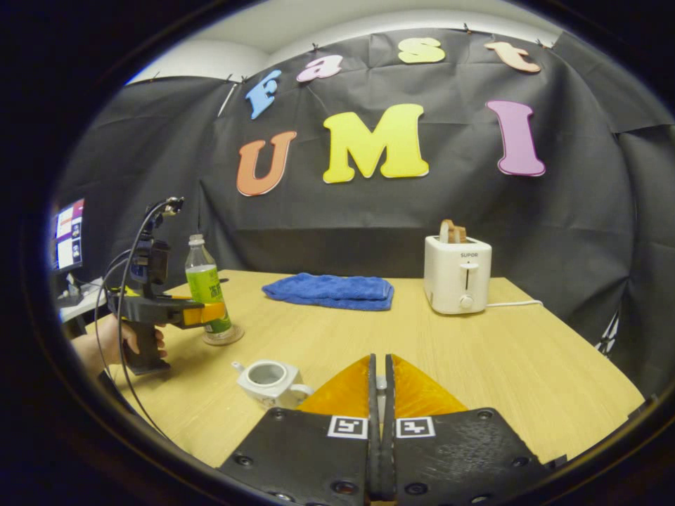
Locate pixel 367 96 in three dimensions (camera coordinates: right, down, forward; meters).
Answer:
(0.065, -0.647, 0.617)

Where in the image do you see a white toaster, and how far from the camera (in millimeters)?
(457,274), 385 millimeters

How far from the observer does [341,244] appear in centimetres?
73.7

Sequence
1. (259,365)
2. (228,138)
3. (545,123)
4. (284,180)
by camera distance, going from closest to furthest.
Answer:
1. (259,365)
2. (545,123)
3. (284,180)
4. (228,138)

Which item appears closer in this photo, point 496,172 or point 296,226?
point 496,172

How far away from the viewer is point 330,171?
721mm

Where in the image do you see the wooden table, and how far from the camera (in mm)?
(508,372), 191 mm

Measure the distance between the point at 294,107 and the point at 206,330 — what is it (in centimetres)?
95.9

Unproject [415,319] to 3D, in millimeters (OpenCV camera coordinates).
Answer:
(157, 157, 421)

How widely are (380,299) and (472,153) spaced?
0.530 m

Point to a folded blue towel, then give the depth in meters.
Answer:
(329,291), 0.572 meters

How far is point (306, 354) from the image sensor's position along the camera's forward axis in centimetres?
33.1

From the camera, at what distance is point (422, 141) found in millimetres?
565

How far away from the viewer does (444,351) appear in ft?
0.949

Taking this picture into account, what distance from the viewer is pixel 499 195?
0.484 m

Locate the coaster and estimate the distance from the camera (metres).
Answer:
[231,337], 0.373 metres

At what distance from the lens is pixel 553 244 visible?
1.378 feet

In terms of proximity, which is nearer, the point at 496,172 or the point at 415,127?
the point at 496,172

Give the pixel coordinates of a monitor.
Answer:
[65, 235]

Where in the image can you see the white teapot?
(268, 379)

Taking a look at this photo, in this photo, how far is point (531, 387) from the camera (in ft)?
0.470

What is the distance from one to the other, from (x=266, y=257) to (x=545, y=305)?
3.425 feet

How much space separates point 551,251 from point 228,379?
84.1 cm
